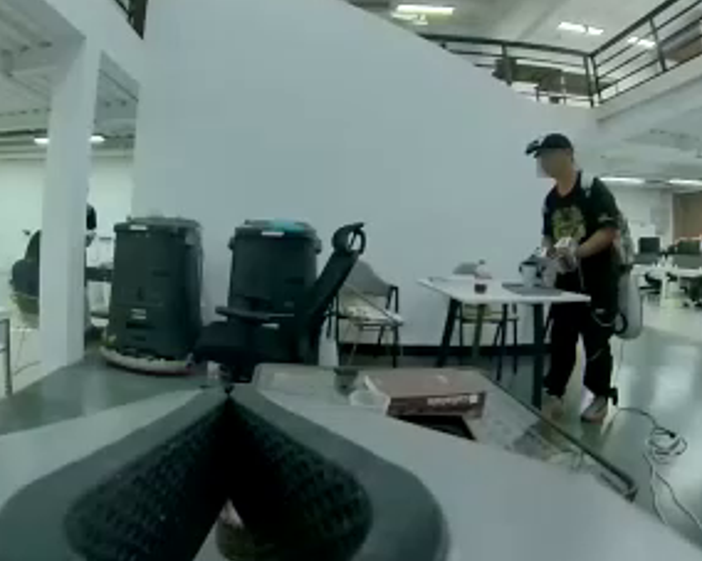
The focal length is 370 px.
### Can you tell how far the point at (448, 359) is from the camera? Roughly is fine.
3.3 m

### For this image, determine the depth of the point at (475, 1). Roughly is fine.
6.8 m

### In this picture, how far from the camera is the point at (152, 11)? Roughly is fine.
2.5 m

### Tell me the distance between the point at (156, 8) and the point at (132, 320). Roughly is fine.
2.8 m

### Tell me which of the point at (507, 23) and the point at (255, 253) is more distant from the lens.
The point at (507, 23)

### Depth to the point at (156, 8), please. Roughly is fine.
2.5 m

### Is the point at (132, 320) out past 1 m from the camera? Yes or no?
Yes

